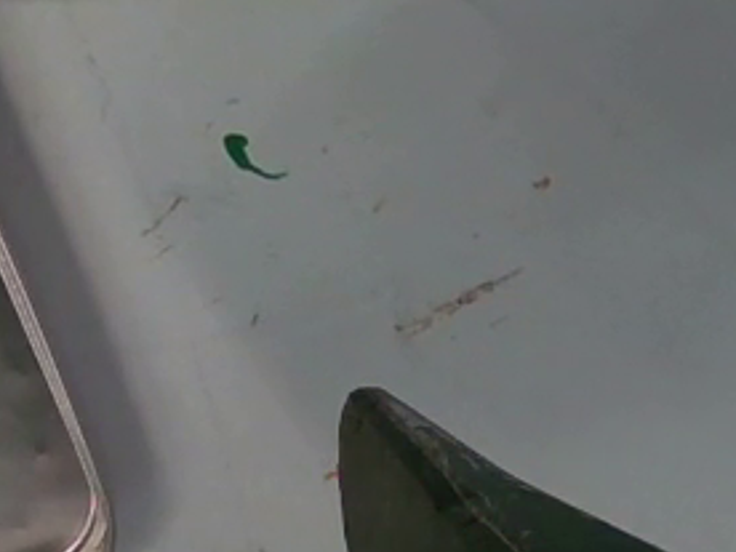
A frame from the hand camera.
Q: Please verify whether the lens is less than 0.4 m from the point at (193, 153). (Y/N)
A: Y
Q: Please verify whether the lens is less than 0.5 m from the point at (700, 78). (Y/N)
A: Y
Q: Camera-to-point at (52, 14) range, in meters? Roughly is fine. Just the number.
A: 0.19
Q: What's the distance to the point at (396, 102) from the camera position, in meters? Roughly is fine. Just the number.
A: 0.20
